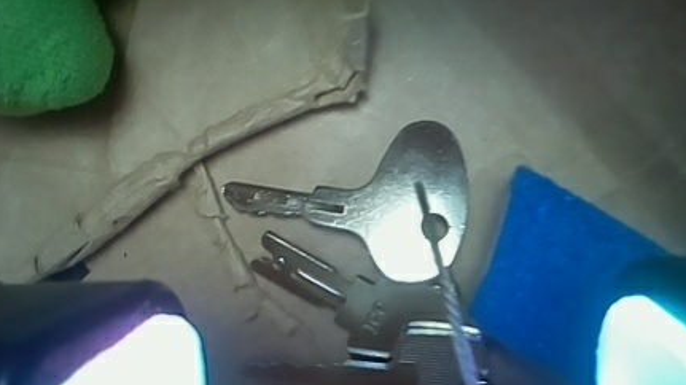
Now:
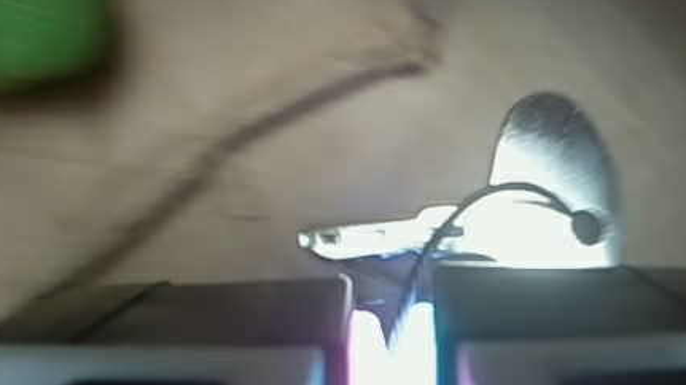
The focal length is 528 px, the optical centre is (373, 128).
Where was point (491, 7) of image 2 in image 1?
[408, 59]
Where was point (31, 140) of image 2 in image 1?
[55, 154]
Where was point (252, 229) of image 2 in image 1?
[220, 226]
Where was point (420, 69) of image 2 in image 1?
[352, 105]
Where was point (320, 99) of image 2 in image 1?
[276, 127]
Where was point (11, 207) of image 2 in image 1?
[37, 204]
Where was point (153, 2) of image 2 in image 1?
[153, 51]
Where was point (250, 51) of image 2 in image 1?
[224, 90]
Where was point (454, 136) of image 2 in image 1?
[377, 157]
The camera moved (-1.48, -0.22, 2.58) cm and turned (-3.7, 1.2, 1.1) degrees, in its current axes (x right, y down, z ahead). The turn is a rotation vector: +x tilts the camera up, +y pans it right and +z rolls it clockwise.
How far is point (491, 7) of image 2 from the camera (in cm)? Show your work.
Match in image 1: (408, 59)
Lens distortion: small
Corrected for the turn = (408, 59) rotated by (3.7, -1.2, -1.1) degrees = (396, 24)
Parallax in x = 396 - 491 = -95 px
Pixels from centre = 396 - 373 = 23 px
Depth = (focal length * move right - pixels from centre * move ahead) / parallax = (528 * (-1.48) - 23 * 2.58) / (-95) = (-781.44 - 59.34) / (-95) = -840.78 / (-95) = 8.9 cm
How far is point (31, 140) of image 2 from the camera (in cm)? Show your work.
Match in image 1: (55, 154)
Lens distortion: too large to triangulate
Depth ~ 8.6 cm
